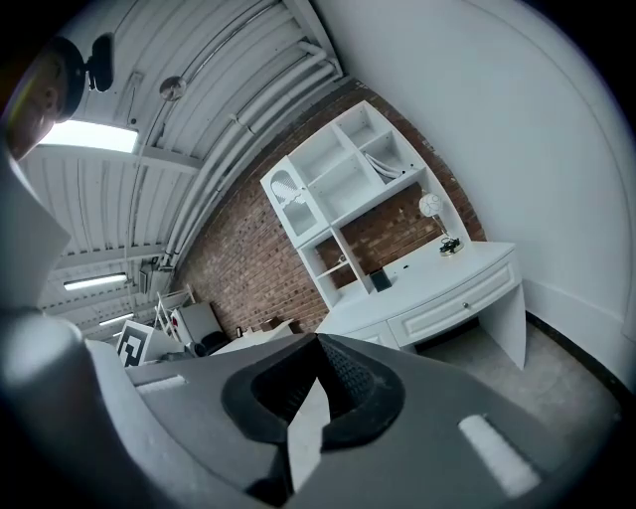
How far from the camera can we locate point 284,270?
4.979ft

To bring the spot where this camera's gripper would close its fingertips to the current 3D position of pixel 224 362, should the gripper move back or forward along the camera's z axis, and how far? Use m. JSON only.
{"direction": "back", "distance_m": 0.048}

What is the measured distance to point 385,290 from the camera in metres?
0.813

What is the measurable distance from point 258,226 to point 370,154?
1.277m

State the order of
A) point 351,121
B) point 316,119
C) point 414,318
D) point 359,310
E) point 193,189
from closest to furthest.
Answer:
point 414,318
point 359,310
point 351,121
point 316,119
point 193,189

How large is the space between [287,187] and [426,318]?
113.5 cm

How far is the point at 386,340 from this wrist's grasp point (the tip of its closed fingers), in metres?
0.608

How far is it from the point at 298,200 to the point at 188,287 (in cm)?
302.8

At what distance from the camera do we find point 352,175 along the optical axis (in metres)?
1.081

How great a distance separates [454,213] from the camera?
0.670m

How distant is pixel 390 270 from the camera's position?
1067 millimetres

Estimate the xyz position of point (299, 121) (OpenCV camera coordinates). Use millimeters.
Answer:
(-197, -1422, 1260)

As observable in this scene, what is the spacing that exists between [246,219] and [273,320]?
1.181 m

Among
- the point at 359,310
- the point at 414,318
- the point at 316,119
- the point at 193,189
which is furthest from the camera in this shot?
the point at 193,189

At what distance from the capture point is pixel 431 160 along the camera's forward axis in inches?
35.03

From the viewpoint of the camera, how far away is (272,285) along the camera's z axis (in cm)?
160.2

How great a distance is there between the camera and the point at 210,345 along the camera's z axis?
176.5cm

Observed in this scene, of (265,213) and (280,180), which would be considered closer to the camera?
(280,180)

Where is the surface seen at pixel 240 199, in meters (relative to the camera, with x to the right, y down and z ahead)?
(-0.941, -0.707, 1.651)

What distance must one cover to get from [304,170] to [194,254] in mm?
2466

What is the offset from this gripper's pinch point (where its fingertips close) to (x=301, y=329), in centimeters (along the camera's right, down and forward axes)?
(-17.4, 72.1, 142.0)

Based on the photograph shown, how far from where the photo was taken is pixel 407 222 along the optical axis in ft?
3.390

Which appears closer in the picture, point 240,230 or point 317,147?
point 317,147

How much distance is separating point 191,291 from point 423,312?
3.584m

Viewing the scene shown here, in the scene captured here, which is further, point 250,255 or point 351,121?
point 250,255

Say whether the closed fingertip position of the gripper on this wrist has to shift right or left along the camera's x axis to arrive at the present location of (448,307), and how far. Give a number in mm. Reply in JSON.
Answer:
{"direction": "right", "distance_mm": 498}

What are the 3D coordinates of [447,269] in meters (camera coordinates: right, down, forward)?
(0.592, 0.057, 0.567)
